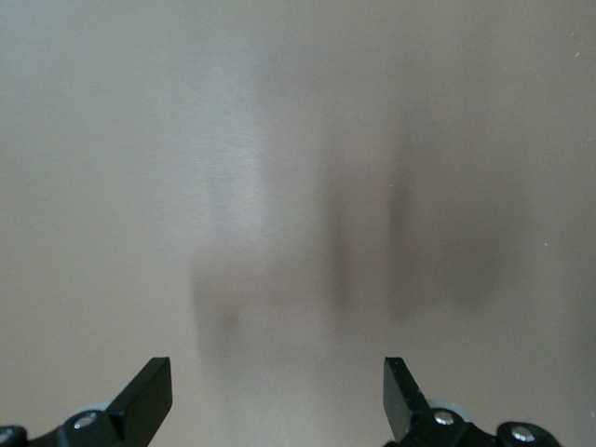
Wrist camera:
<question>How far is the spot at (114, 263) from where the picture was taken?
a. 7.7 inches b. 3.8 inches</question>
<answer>a. 7.7 inches</answer>
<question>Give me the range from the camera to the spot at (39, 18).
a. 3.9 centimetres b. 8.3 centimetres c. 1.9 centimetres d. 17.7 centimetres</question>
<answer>d. 17.7 centimetres</answer>
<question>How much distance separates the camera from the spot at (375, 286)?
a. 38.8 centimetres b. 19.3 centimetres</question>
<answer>b. 19.3 centimetres</answer>
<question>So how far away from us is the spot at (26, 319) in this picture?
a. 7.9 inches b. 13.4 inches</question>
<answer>a. 7.9 inches</answer>
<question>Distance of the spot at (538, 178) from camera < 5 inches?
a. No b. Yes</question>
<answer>a. No</answer>
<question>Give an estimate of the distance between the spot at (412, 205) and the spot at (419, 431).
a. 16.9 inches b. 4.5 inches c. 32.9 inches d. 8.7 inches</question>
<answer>b. 4.5 inches</answer>
